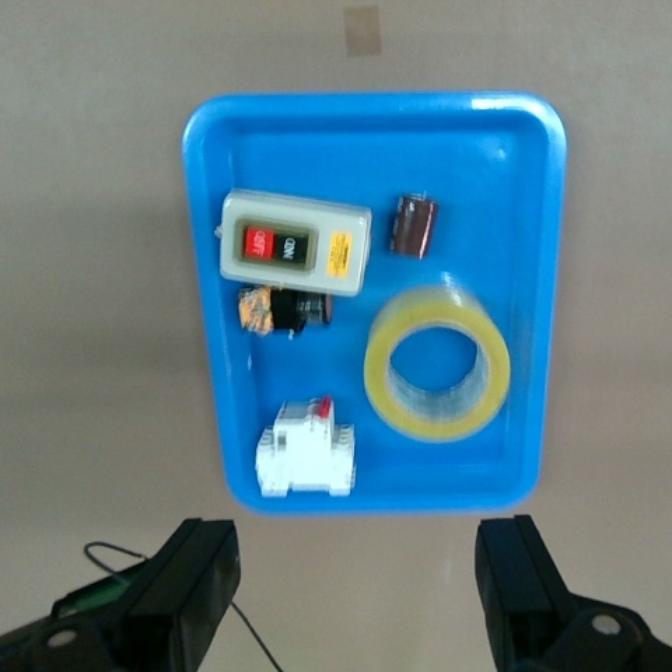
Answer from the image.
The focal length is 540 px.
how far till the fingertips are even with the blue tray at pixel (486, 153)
248 mm
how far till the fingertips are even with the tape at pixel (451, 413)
266 mm
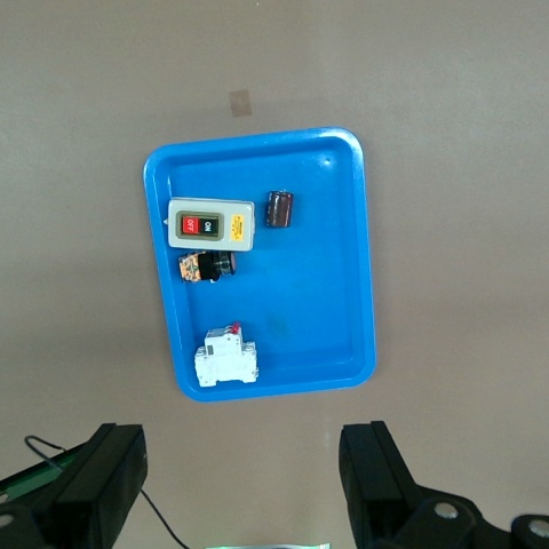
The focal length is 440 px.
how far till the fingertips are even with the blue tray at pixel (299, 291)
426 mm
